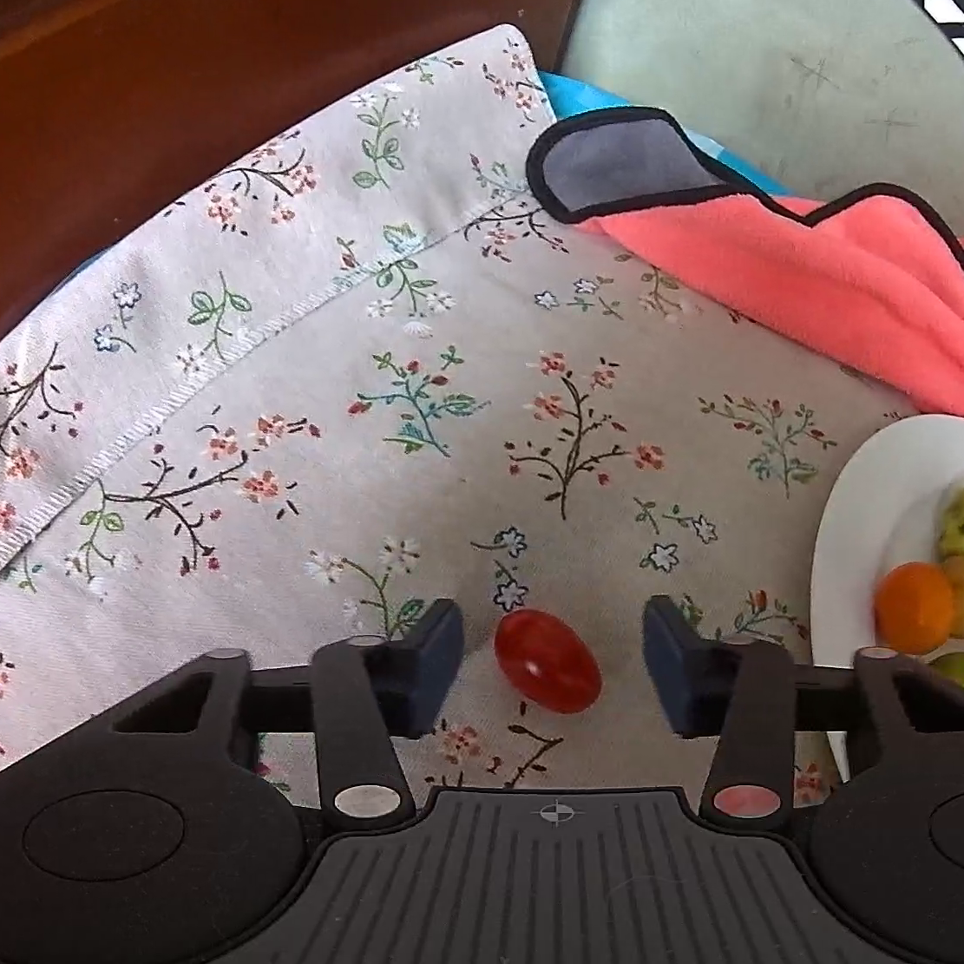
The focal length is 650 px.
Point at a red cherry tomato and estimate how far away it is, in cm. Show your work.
Location: (548, 661)
Edges: (499, 620), (593, 703)
Apparent size = √((593 - 499)² + (703 - 620)²) = 125 px
Real size ≈ 3.2 cm
Depth = focal length × real size / apparent size = 650 × 3.2 / 125 = 16.6 cm
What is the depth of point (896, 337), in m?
0.251
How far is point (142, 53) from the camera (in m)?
0.134
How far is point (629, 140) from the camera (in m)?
0.257
